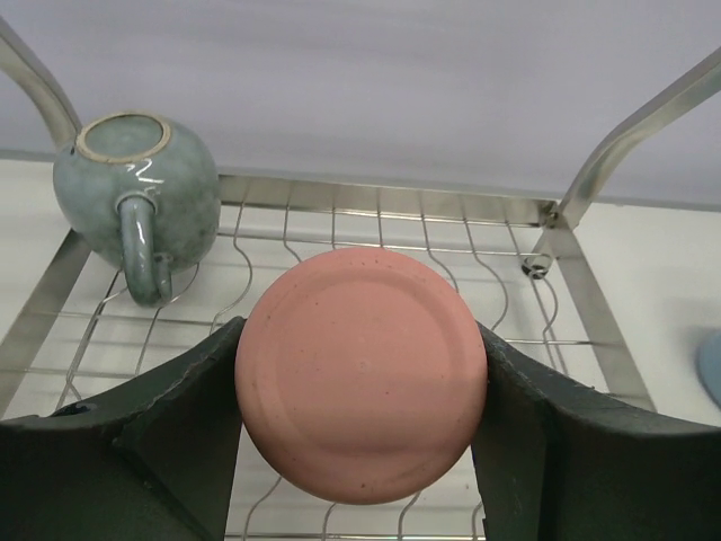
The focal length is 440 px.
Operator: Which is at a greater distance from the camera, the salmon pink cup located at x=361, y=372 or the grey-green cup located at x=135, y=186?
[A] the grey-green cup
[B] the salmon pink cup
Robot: A
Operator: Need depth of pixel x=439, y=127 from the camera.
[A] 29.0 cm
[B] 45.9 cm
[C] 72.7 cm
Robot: B
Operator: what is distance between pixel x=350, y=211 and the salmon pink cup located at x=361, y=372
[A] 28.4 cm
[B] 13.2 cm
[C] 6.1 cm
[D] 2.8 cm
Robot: A
